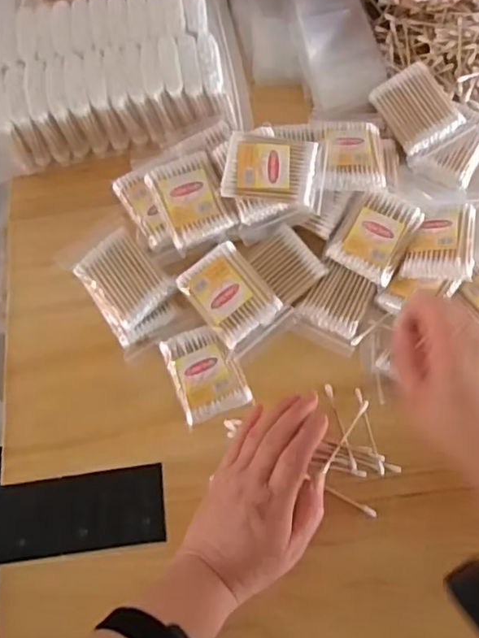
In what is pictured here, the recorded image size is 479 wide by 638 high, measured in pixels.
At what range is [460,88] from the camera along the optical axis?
534 mm

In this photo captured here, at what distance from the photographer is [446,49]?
1.780 ft

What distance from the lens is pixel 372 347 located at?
1.676 ft

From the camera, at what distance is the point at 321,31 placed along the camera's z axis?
1.790 ft

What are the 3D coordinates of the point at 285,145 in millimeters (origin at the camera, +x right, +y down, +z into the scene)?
(38, -147, 493)

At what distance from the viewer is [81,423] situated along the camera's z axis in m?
0.52

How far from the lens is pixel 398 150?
537 millimetres

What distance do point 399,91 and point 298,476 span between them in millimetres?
352

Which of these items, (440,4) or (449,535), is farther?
(440,4)

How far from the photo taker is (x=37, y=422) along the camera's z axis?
52.3cm

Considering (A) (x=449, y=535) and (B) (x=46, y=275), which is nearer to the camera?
(A) (x=449, y=535)

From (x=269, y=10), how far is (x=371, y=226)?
0.809 ft

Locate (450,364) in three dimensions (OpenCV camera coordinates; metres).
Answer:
(0.136, 0.029, 0.380)

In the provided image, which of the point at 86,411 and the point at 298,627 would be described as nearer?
the point at 298,627

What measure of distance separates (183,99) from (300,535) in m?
0.37

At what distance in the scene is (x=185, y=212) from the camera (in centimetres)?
50.0

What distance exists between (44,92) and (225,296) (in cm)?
23.1

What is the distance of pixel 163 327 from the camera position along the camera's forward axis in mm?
518

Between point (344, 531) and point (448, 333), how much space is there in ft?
0.64

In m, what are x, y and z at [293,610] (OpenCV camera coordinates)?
(0.042, 0.227, 0.473)

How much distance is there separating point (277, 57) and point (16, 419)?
410 mm
